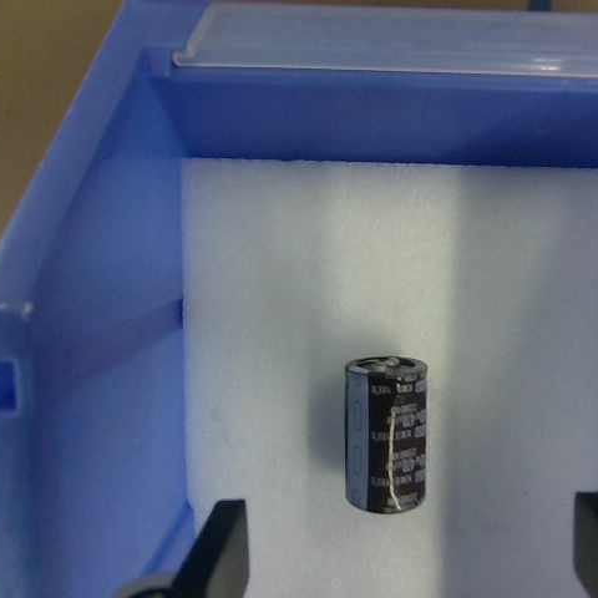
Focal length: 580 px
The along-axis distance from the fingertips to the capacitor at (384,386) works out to 41 mm.
